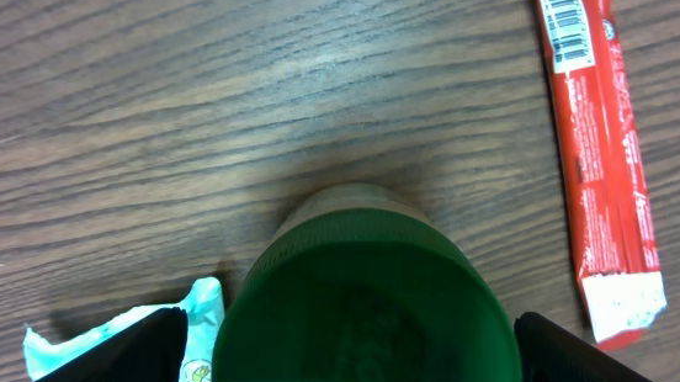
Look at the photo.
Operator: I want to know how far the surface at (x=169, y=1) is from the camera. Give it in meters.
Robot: I'd estimate 0.154 m.
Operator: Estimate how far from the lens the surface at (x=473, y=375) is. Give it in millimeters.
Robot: About 87 mm from the camera.
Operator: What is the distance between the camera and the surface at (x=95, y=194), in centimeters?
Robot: Estimated at 16.4 cm.
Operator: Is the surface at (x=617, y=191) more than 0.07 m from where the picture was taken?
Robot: yes
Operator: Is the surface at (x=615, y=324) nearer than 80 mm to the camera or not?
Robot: no
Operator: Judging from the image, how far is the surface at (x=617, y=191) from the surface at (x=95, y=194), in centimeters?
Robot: About 20.7 cm, straight-line.
